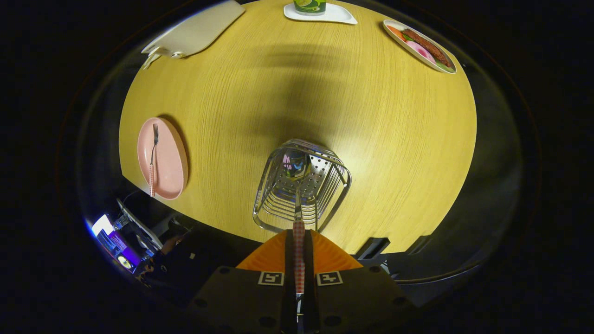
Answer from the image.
am i right that the spoon at (x=299, y=232) is further from camera than the spot at pixel (x=393, y=190)
Return a boolean. Answer: false
how far away is the wooden table at (x=371, y=138) from the pink plate at (x=169, y=162)
Report lengths in millimetres. Just the number. Answer: 408
Out of the pink plate at (x=169, y=162) and the spot at pixel (x=391, y=96), which is closer in? Answer: spot at pixel (x=391, y=96)
Who's farther from the camera here, the spot at pixel (x=199, y=210) or the wooden table at (x=371, y=138)? Answer: spot at pixel (x=199, y=210)
